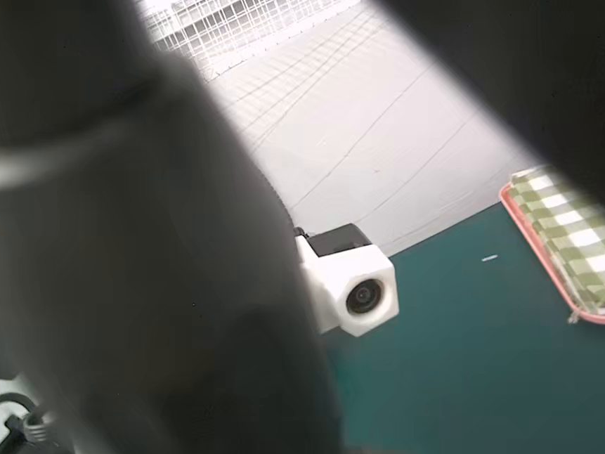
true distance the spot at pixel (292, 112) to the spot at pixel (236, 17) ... 134 millimeters
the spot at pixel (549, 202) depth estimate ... 614 millimeters
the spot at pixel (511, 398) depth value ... 419 millimeters
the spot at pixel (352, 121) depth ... 665 millimeters
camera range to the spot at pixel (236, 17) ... 595 millimeters
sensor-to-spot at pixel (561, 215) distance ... 581 millimeters
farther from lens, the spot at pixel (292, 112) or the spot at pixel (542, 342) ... The spot at pixel (292, 112)
